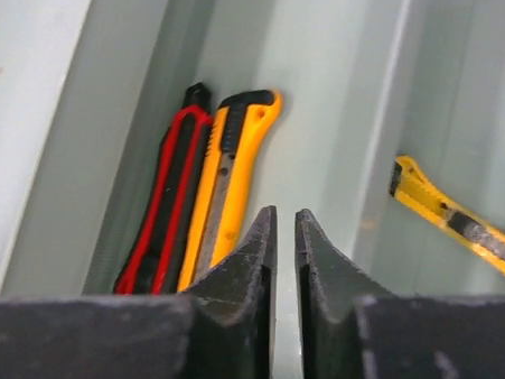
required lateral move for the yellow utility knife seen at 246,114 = left
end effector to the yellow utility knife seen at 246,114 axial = 4 in
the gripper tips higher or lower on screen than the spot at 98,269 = higher
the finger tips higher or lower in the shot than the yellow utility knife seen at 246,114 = lower
